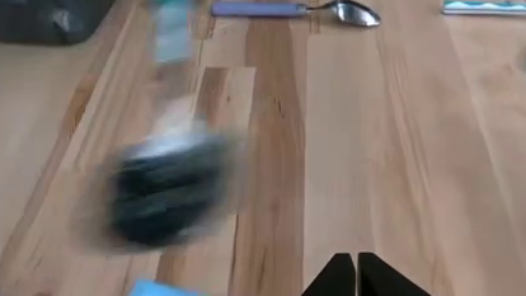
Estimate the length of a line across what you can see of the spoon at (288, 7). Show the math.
Actual size: about 16.2 cm
Edge pixels: (214, 2), (377, 14)
Size in pixels = sqrt((377 - 214)^2 + (14 - 2)^2) = 163 px
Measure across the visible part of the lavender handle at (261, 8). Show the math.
Actual size: about 9.3 cm
Edge pixels: (211, 8), (305, 9)
Size in pixels = sqrt((305 - 211)^2 + (9 - 8)^2) = 94 px
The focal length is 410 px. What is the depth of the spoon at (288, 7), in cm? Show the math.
Depth = focal length * actual size / size in pixels = 410 * 16.2 / 163 = 40.7 cm
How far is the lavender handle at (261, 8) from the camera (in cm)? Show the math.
Depth = focal length * actual size / size in pixels = 410 * 9.3 / 94 = 40.6 cm
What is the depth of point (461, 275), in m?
0.249
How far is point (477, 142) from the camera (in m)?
0.309
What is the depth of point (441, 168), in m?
0.295
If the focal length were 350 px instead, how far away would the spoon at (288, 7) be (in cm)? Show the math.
Depth = focal length * actual size / size in pixels = 350 * 16.2 / 163 = 34.8 cm
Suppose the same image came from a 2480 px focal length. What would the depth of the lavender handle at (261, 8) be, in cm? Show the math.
Depth = focal length * actual size / size in pixels = 2480 * 9.3 / 94 = 245.4 cm
